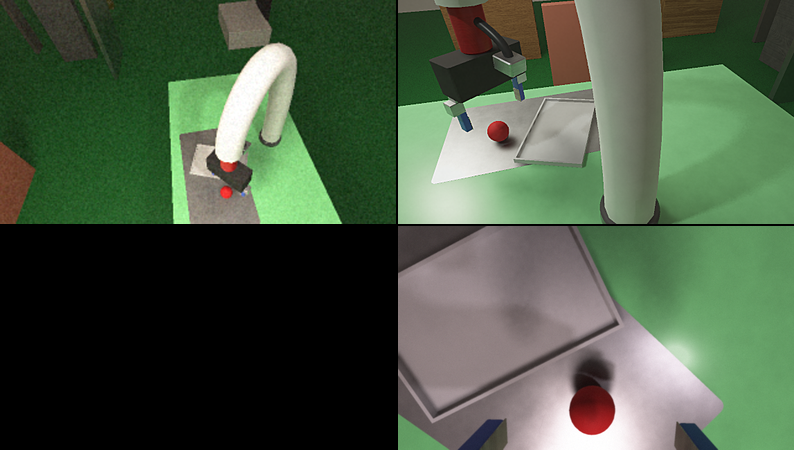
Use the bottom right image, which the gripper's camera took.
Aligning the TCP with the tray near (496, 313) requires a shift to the left.
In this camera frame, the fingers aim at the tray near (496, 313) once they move up.
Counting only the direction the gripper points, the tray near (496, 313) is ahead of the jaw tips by 6.7 cm.
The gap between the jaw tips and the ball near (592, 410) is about 3.2 cm.
